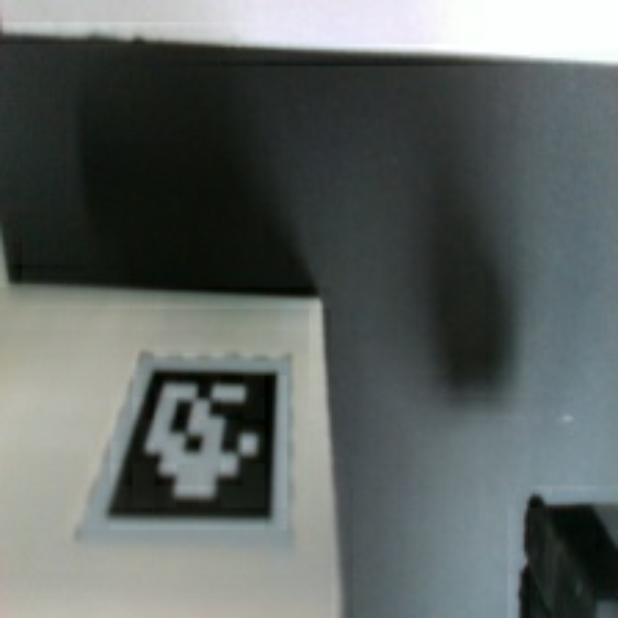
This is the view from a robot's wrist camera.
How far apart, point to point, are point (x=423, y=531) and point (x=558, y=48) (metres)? 0.063
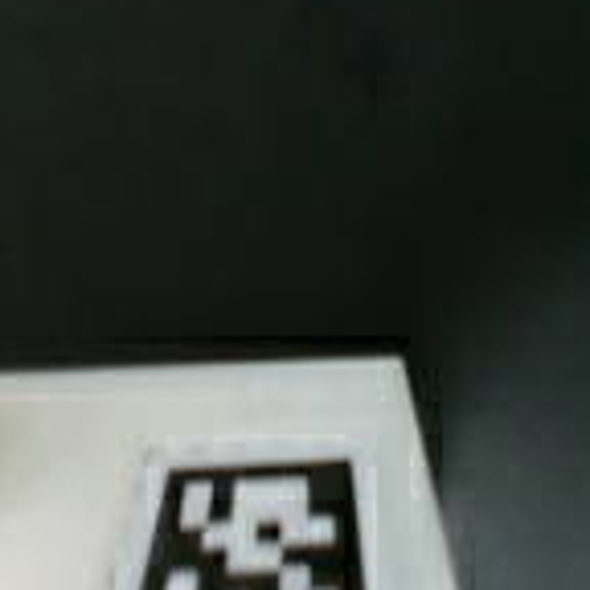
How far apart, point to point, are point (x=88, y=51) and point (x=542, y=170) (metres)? 0.065
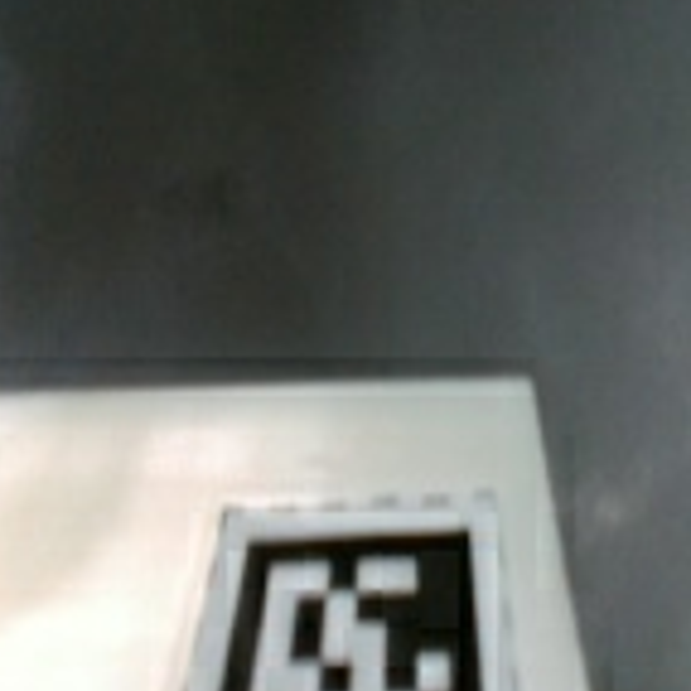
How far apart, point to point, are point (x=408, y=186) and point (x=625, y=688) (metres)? 0.080
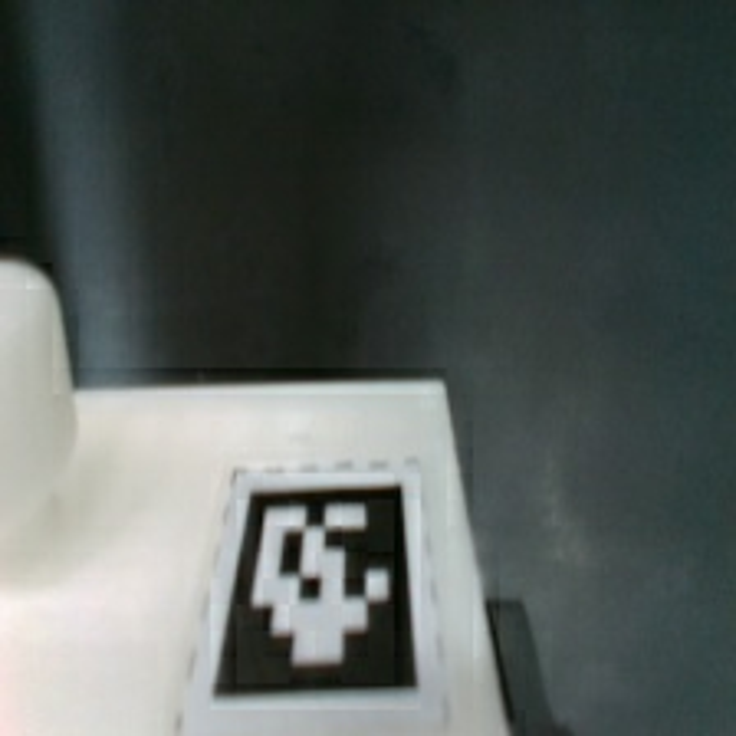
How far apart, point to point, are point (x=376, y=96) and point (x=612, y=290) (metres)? 0.066
